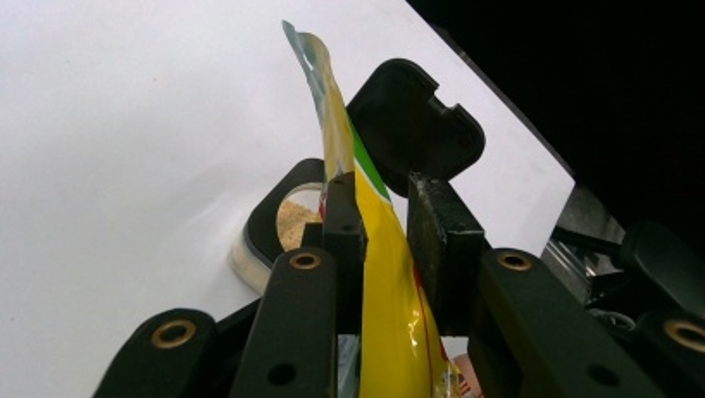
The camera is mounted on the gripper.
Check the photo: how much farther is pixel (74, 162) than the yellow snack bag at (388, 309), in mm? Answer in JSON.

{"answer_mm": 168}

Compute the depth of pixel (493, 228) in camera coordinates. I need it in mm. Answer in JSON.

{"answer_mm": 394}

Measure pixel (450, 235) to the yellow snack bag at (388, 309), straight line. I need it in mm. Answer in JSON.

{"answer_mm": 22}

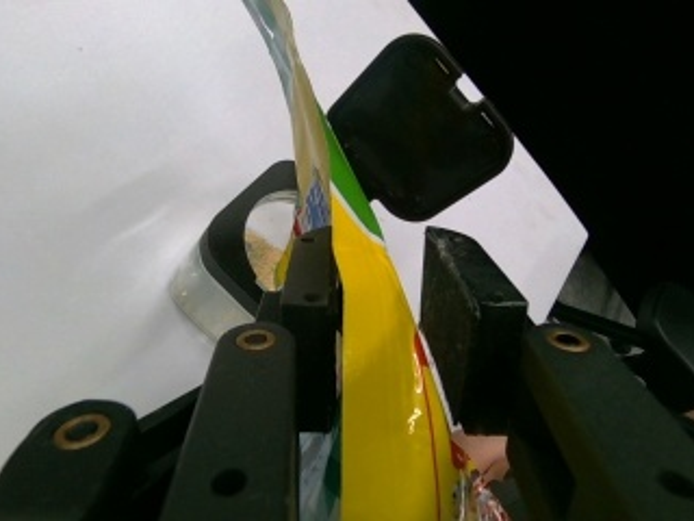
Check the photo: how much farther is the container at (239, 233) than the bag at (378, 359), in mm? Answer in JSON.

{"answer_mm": 123}

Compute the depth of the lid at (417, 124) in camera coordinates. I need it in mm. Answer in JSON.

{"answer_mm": 211}

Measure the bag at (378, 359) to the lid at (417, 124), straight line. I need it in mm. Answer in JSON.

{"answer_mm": 151}

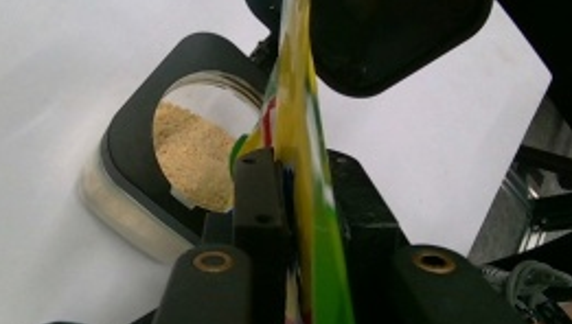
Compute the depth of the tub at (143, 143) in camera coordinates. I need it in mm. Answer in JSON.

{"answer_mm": 167}

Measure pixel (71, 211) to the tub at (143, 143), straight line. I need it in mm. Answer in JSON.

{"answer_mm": 83}

